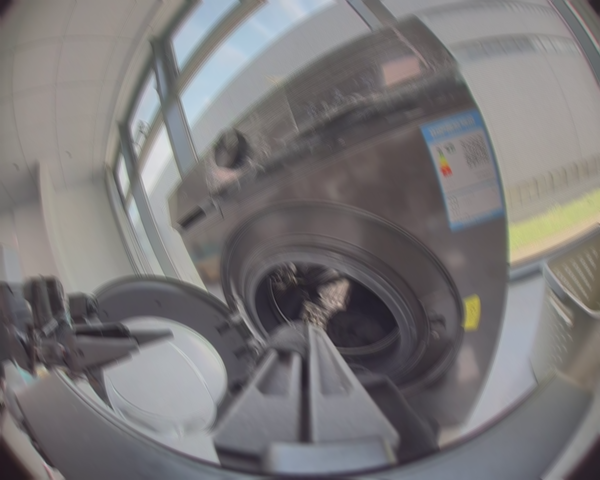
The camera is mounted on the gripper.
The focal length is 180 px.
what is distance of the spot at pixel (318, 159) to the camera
Relative to the camera, the spot at pixel (318, 159) sits at a depth of 19 cm.
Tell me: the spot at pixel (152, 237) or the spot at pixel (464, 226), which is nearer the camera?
Depth-wise, of the spot at pixel (152, 237) and the spot at pixel (464, 226), the nearer is the spot at pixel (464, 226).
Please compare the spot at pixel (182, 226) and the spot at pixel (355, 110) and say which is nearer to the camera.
Of the spot at pixel (182, 226) and the spot at pixel (355, 110), the camera is closer to the spot at pixel (355, 110).
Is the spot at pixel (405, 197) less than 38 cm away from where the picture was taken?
yes
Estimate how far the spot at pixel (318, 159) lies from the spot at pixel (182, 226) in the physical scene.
The spot at pixel (182, 226) and the spot at pixel (318, 159) sit about 36 cm from each other.
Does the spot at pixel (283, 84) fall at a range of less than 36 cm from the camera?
yes
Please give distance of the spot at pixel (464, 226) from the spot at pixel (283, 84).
Going straight from the spot at pixel (464, 226) to the spot at pixel (283, 84) covers 27 cm.
